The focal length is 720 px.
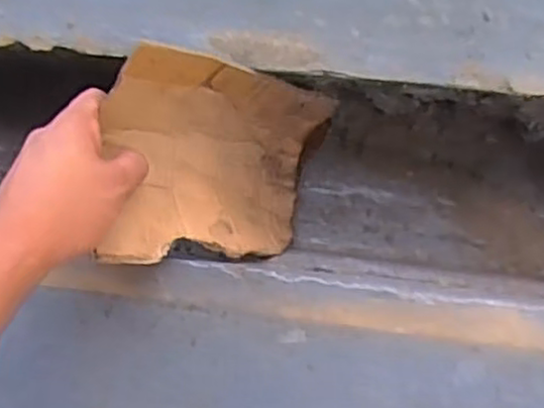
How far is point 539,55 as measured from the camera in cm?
48.5

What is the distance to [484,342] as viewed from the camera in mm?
485

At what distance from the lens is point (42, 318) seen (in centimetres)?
51.0

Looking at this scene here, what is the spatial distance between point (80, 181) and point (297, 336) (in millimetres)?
190

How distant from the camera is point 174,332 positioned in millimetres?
503

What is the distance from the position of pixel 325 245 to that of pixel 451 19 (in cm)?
20.3

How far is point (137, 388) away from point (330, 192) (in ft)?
0.718

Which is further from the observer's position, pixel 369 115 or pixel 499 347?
pixel 369 115

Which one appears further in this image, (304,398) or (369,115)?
(369,115)

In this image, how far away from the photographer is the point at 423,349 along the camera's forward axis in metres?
0.490

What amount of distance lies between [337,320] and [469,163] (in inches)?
7.16

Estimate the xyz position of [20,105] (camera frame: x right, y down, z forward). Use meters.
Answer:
(-0.214, -0.083, 0.600)

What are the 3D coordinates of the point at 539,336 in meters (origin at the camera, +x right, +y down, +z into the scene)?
(0.174, 0.087, 0.481)

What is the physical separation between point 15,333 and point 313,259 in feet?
0.742

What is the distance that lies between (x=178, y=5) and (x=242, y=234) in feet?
0.558

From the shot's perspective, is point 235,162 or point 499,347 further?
point 235,162

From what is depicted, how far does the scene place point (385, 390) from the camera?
493 mm

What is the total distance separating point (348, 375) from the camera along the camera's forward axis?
19.53 inches

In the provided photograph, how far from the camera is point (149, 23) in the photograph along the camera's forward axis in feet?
1.654

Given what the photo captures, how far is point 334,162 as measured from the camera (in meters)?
0.593

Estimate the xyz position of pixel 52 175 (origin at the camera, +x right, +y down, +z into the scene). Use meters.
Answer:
(-0.124, -0.016, 0.400)
